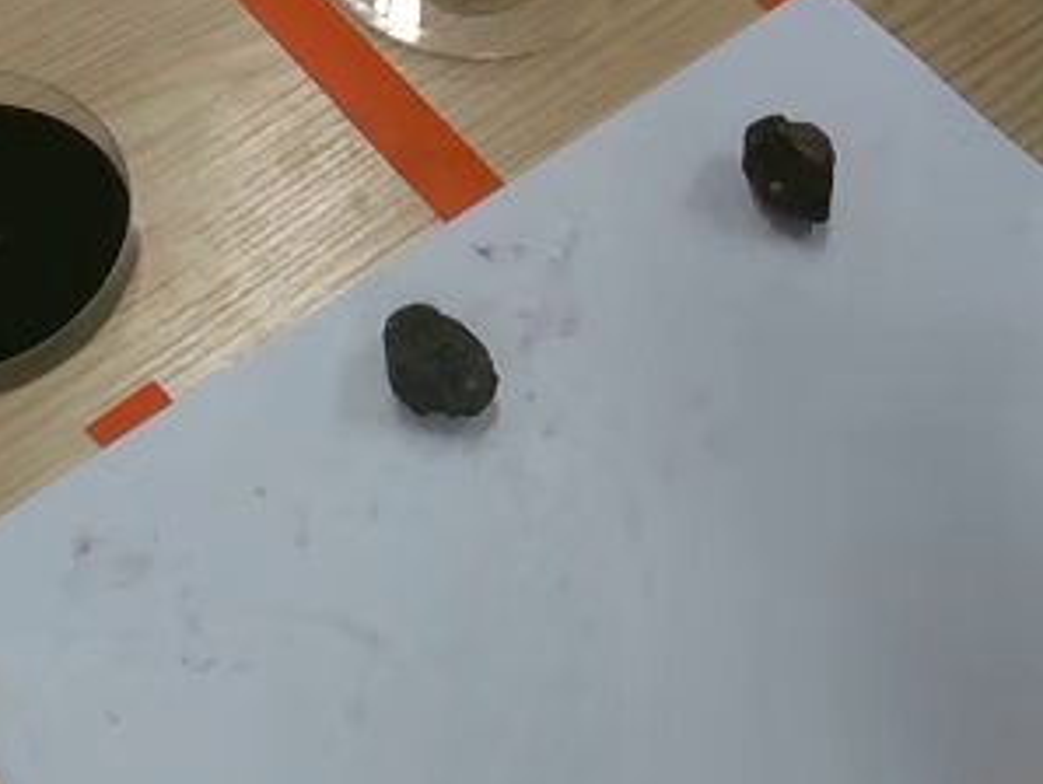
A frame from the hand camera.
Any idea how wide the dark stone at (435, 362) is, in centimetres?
around 2.4 cm

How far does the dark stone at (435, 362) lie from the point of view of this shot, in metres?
around 0.315 m

